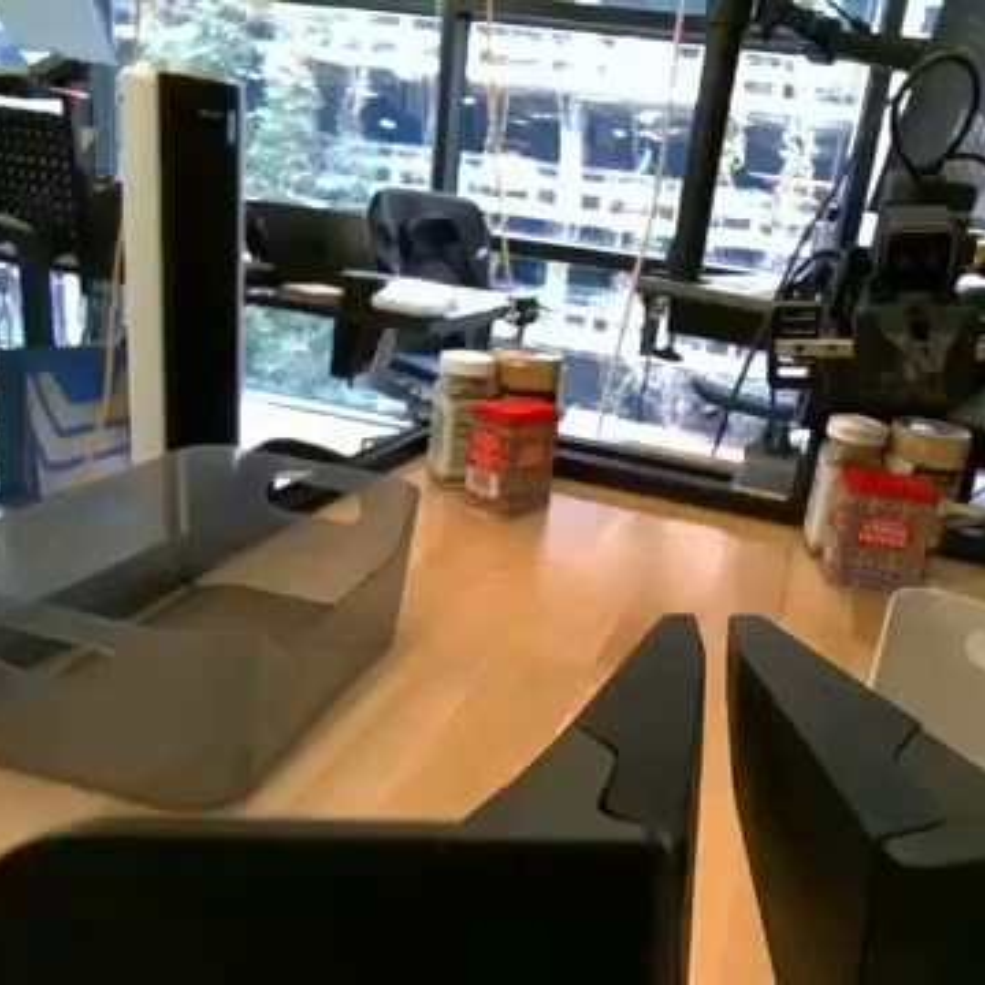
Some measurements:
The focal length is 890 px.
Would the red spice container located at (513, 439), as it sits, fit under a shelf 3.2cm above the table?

no

